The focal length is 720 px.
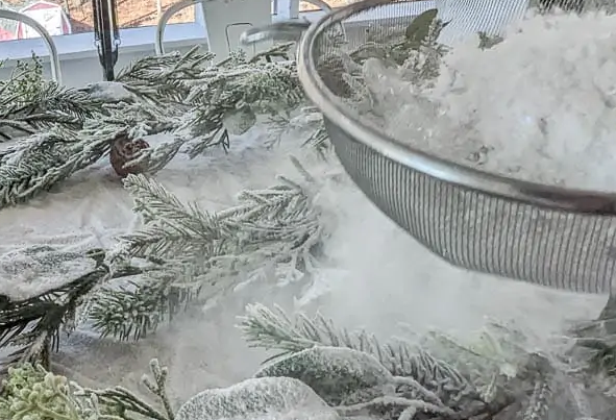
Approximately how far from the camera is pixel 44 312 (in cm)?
59

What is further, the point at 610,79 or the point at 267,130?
the point at 267,130

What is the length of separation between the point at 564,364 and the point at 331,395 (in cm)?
18

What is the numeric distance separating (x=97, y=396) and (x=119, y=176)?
464mm

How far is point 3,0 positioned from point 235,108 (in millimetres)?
1394

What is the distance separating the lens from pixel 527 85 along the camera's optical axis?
0.59 metres

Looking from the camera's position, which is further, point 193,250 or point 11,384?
point 193,250

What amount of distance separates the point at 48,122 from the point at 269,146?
295 millimetres

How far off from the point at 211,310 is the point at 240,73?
1.34 ft

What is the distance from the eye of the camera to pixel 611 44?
62 centimetres

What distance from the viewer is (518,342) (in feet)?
1.74

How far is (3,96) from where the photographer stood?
985 millimetres

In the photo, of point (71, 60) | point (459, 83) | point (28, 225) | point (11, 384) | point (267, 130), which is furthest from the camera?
point (71, 60)

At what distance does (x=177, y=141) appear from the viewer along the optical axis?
89 cm

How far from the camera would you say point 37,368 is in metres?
0.51

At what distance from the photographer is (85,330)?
2.02ft

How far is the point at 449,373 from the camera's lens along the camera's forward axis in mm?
492

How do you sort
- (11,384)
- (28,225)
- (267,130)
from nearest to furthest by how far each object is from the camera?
(11,384)
(28,225)
(267,130)

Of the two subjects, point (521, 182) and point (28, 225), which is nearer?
point (521, 182)

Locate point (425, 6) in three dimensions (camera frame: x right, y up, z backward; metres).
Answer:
(0.13, 0.22, -0.83)

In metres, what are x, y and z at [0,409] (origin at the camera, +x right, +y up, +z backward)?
(-0.18, -0.12, -0.41)

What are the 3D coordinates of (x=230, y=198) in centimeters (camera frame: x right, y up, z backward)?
(-9, 1, -85)

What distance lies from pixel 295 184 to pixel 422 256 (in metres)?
0.18
